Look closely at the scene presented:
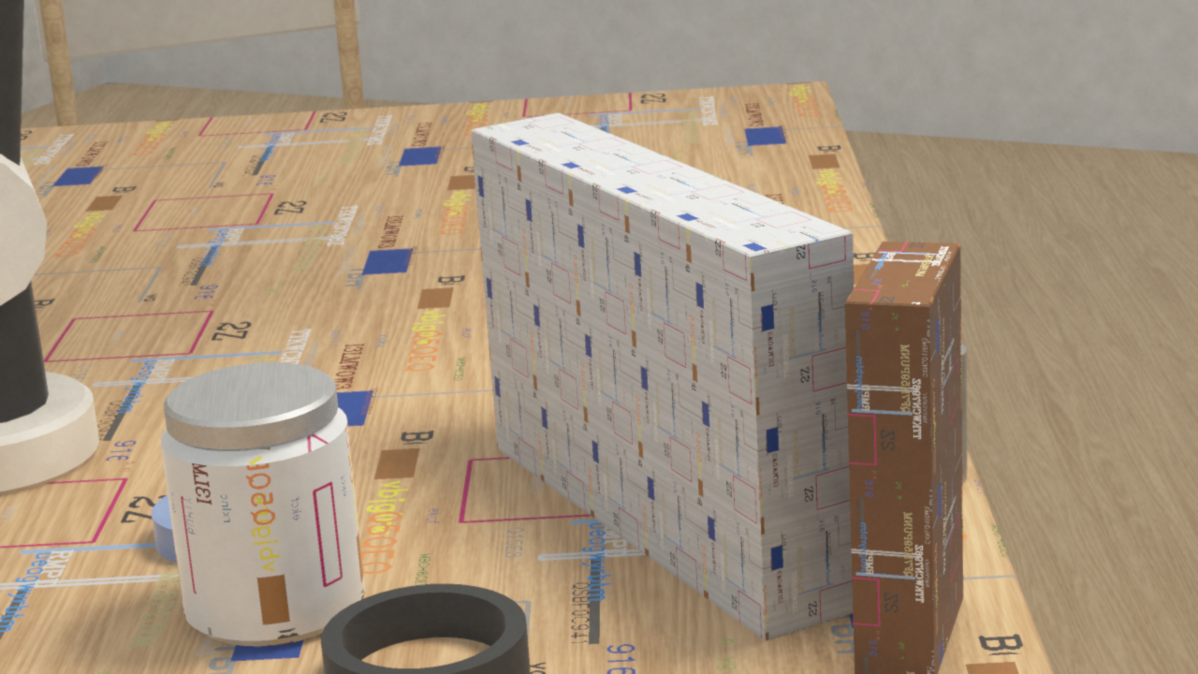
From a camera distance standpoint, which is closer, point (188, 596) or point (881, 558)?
point (881, 558)

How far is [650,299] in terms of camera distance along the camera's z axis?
1.087 metres

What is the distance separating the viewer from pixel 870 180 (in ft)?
14.849

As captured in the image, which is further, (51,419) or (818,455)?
(51,419)

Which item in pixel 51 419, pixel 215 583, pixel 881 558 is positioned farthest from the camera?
pixel 51 419

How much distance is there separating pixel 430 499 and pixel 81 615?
0.673 ft

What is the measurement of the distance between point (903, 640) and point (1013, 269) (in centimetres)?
300.9

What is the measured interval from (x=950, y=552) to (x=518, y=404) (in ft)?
1.013

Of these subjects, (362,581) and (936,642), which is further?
(362,581)

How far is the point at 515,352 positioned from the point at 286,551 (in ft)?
0.746

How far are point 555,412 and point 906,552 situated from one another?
0.919 feet

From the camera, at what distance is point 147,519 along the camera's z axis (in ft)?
4.060

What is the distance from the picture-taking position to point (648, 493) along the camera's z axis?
3.725 feet

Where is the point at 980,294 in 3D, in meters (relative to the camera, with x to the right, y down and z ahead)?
(0.646, -0.072, 3.830)

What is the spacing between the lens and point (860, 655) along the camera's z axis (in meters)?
1.015

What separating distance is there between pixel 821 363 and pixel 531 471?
0.279 meters

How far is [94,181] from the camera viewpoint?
6.302 feet

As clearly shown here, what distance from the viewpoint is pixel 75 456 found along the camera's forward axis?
1.304 meters

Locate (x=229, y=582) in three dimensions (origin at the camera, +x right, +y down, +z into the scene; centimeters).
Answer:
(-17.5, 11.6, 106.9)

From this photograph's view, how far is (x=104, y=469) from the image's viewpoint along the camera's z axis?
1.309 m

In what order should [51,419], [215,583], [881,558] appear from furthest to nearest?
[51,419] > [215,583] > [881,558]

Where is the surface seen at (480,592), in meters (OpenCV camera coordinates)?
(-0.056, 0.121, 1.071)

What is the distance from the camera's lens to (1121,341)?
357.6cm
